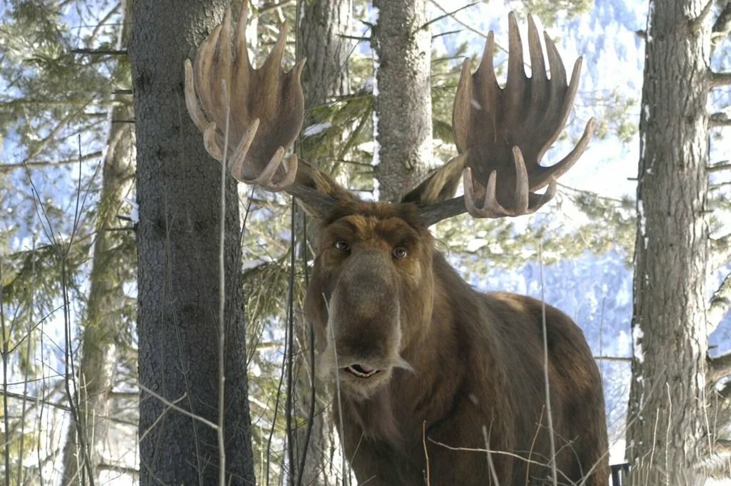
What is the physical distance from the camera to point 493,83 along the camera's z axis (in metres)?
10.2

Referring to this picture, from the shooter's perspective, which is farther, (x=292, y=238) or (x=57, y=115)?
(x=57, y=115)

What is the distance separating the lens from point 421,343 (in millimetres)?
8859

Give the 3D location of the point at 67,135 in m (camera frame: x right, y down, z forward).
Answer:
(-5.43, -1.96, 32.34)

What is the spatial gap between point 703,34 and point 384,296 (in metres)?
11.9

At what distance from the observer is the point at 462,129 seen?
9.95m

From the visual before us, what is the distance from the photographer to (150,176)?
9047 millimetres

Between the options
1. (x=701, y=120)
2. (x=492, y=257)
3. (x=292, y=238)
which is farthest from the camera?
(x=492, y=257)

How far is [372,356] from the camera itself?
25.1 feet

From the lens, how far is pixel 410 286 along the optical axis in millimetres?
8594

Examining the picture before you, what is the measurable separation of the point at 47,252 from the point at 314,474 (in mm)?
7469

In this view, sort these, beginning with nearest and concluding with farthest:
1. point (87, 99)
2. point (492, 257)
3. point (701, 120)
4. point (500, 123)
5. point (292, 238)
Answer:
point (292, 238) → point (500, 123) → point (701, 120) → point (87, 99) → point (492, 257)

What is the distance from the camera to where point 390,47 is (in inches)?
662

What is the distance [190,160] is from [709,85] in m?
11.2

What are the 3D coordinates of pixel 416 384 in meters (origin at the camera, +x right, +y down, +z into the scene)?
(0.25, 0.71, 8.84)

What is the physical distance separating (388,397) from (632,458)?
416 inches

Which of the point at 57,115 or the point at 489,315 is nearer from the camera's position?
the point at 489,315

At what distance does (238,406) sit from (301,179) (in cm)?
138

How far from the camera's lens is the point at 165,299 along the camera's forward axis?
8.77 meters

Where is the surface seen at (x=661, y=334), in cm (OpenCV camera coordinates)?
(312, 96, 1877)

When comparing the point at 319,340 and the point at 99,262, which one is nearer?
the point at 319,340

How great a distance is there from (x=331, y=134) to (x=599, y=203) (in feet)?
50.2

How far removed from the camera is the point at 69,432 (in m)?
20.8
